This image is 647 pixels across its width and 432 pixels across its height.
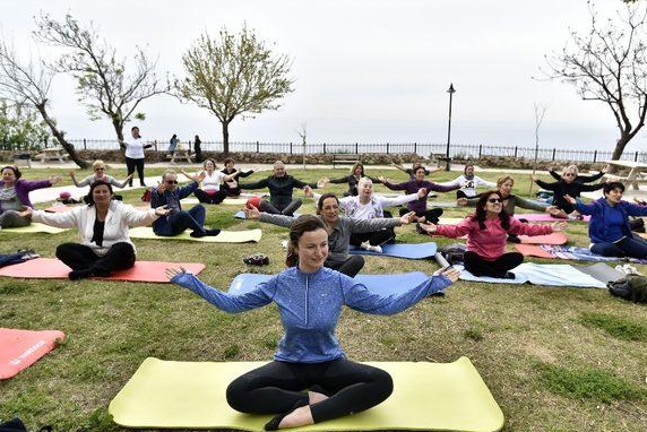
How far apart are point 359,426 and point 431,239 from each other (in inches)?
233

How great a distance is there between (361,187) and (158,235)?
12.7 feet

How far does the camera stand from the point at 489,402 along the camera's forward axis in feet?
11.0

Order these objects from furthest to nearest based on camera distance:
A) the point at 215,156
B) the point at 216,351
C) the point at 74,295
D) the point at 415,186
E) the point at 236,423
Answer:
the point at 215,156, the point at 415,186, the point at 74,295, the point at 216,351, the point at 236,423

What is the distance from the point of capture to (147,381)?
355cm

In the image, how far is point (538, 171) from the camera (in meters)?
25.1

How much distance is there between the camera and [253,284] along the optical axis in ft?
19.1

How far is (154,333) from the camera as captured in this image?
444cm

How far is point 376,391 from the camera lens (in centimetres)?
308

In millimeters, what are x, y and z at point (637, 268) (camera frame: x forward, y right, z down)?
(6938, 4625, 773)

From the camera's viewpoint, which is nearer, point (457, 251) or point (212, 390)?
point (212, 390)

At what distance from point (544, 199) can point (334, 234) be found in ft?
32.2

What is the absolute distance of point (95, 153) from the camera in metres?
26.8

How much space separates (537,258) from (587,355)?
3506 mm

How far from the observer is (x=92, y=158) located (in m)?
26.1

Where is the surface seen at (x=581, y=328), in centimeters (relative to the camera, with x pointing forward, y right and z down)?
(477, 262, 114)

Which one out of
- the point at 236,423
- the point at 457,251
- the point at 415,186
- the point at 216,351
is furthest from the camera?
the point at 415,186

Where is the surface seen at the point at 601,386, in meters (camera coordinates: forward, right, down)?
(3.65, 2.15, 1.32)

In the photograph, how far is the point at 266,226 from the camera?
949cm

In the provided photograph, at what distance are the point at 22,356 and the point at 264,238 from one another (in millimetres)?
4884

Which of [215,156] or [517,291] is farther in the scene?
[215,156]

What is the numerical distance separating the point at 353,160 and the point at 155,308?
871 inches

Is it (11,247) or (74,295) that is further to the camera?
(11,247)
